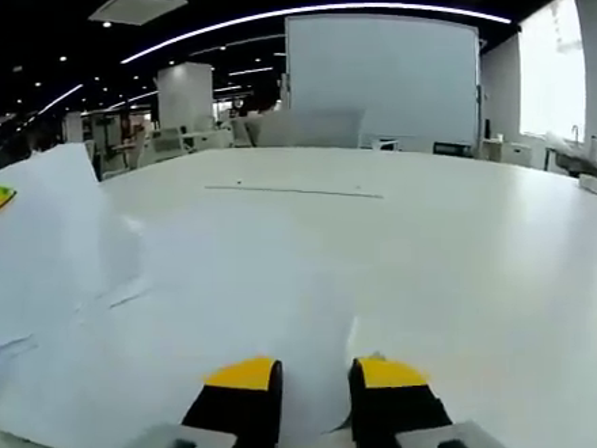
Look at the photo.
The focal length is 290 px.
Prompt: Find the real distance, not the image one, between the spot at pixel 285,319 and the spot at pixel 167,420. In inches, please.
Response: 3.5 in

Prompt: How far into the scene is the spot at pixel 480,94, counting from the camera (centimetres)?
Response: 101.5 cm

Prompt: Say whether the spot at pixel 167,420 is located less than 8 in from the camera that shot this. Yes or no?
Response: Yes

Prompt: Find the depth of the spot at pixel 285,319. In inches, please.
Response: 6.3 in

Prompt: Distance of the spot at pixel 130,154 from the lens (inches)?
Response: 165.7 in

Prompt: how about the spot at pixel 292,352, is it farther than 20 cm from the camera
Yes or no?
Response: No

